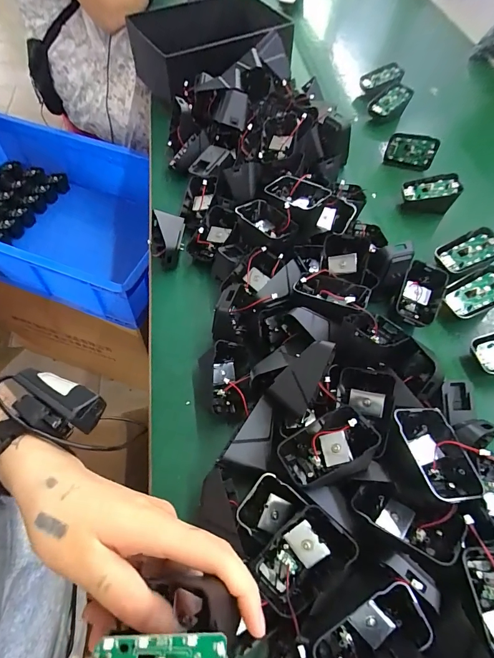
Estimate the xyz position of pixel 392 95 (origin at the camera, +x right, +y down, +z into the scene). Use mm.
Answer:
(245, -395, 658)

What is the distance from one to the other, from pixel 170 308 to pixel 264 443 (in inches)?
7.73

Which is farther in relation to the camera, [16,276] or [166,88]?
[16,276]

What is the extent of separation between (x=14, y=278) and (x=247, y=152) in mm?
609

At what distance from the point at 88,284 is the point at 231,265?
0.379 m

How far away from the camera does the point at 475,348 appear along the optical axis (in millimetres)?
381

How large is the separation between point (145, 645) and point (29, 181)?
1.116 meters

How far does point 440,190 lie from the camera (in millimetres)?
510

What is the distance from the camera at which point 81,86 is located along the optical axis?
958 mm

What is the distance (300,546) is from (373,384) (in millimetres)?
136

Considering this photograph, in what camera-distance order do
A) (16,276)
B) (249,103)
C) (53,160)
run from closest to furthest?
1. (249,103)
2. (16,276)
3. (53,160)

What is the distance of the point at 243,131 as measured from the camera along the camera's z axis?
52.6 centimetres

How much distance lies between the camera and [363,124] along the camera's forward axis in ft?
2.211

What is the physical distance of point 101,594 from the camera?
16.9cm

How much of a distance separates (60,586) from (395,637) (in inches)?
11.10

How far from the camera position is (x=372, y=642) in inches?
8.35

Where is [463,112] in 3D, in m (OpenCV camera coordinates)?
(0.461, -0.458, 0.830)

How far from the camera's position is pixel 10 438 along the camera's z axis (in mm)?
232

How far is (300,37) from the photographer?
82.7cm

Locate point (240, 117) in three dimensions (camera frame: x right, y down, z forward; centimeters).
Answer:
(-1.2, -28.8, 51.6)

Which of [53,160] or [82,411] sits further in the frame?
[53,160]

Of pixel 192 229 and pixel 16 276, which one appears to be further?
pixel 16 276

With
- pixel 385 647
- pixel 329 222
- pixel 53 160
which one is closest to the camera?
pixel 385 647
